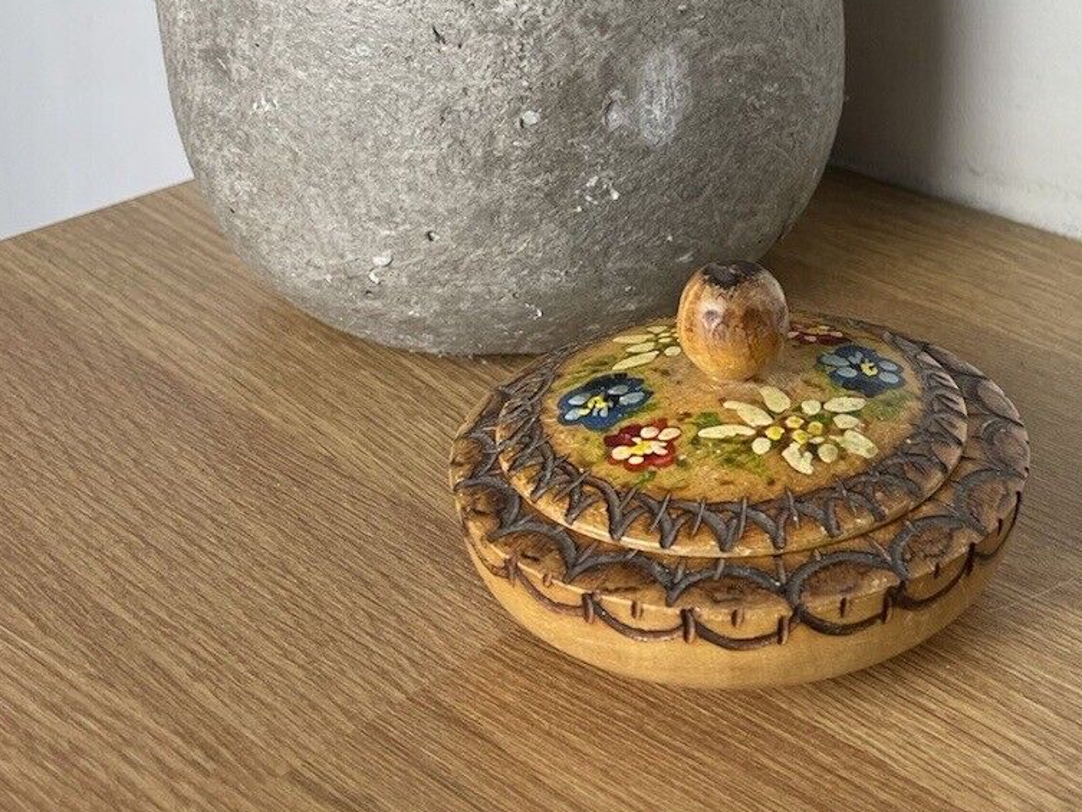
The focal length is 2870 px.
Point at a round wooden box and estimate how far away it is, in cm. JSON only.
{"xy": [742, 492], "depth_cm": 54.4}
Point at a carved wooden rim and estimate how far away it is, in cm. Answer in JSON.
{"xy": [753, 581], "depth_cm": 53.3}
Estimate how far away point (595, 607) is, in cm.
53.5
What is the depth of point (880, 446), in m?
0.559
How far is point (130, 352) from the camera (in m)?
0.715
